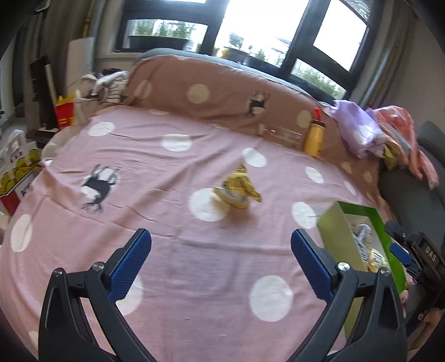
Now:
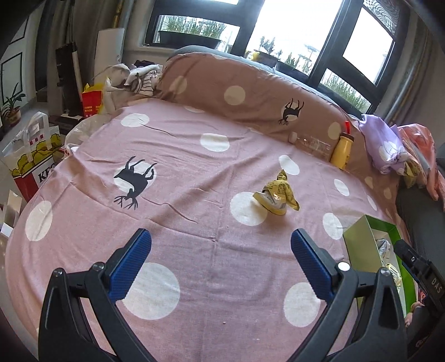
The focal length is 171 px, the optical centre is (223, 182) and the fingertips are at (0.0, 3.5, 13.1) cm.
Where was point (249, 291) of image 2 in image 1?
[211, 286]
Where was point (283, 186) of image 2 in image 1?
[240, 179]
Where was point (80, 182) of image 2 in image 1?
[53, 193]
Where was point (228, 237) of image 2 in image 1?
[187, 234]
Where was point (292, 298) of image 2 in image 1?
[259, 292]
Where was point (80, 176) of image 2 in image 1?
[52, 188]
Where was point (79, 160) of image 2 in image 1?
[51, 173]
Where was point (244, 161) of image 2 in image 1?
[205, 157]
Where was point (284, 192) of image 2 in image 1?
[242, 185]
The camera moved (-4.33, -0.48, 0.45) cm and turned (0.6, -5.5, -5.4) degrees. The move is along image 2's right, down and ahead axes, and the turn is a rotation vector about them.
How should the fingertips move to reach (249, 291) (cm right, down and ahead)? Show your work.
Match in image 1: (211, 286)
Lens distortion: too large to triangulate
Depth by eye: about 18.4 cm
Right of the camera: about 3.3 cm
Down from the camera: about 13.9 cm
Offset = (right, down, depth) - fingertips = (3.3, 13.9, 18.4) - (0.0, 3.5, 13.1) = (3.3, 10.4, 5.3) cm
Is that point where the fingertips would close? no
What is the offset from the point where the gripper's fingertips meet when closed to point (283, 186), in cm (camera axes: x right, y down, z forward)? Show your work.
Match in image 1: (240, 179)
Lens distortion: too large to triangulate
Depth by eye: about 26.7 cm
Right of the camera: about 9.9 cm
Down from the camera: about 0.7 cm
Offset = (right, down, depth) - fingertips = (9.9, 0.7, 26.7) - (0.0, 3.5, 13.1) = (9.9, -2.8, 13.6) cm
Is that point where the fingertips would close? no
